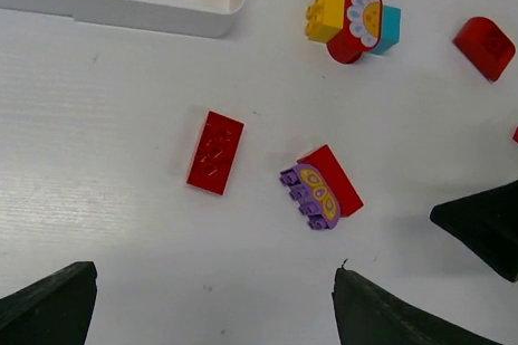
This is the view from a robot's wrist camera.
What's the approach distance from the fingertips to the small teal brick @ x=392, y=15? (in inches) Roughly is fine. Around 13 inches.
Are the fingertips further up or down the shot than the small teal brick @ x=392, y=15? Down.
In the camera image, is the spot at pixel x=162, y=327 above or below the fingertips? Below.
